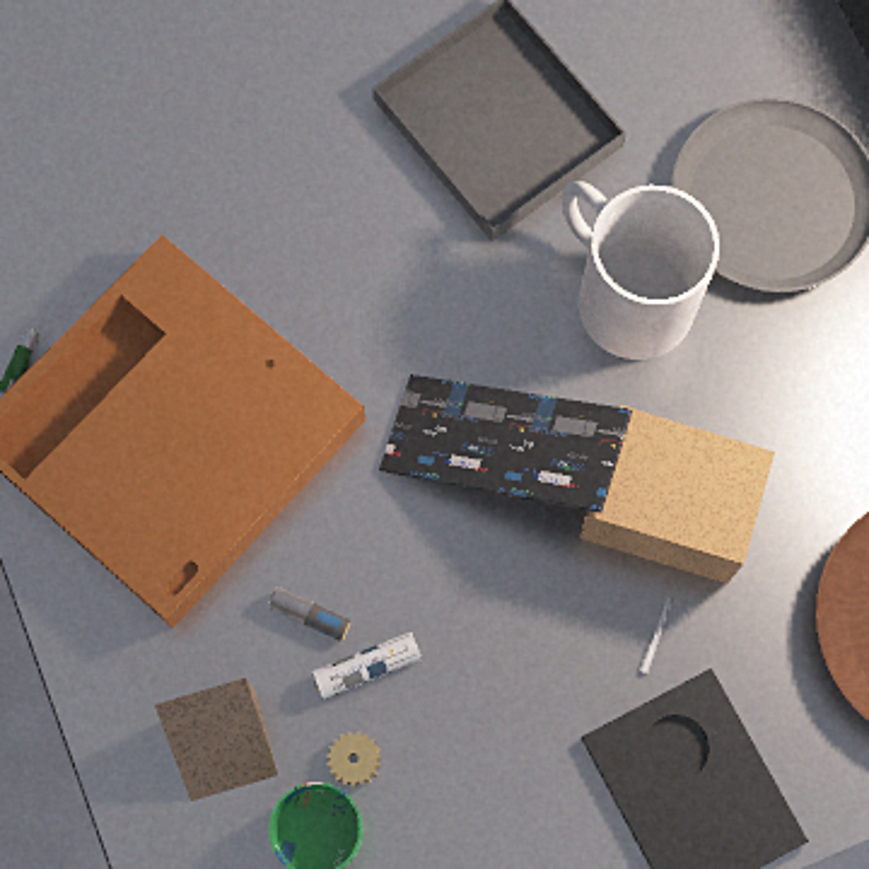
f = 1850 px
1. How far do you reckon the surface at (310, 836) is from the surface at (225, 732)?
approx. 8.2 centimeters
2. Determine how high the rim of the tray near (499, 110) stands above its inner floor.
approx. 1.8 centimeters
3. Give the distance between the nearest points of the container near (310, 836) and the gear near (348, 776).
approx. 0.5 centimeters
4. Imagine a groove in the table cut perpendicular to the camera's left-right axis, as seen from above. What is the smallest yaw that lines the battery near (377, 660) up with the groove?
approx. 68°
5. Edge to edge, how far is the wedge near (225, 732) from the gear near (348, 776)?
approx. 3.1 centimeters
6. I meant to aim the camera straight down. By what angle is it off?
approx. 15°
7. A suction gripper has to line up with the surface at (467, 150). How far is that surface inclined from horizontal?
approx. 0°
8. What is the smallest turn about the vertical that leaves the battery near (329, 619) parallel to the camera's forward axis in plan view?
approx. 65°
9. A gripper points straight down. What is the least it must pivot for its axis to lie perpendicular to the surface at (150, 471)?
approx. 0°
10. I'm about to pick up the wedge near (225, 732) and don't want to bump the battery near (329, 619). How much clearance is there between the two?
approx. 4.9 centimeters
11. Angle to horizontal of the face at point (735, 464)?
approx. 0°
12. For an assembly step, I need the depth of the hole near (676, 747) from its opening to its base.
approx. 0.6 centimeters
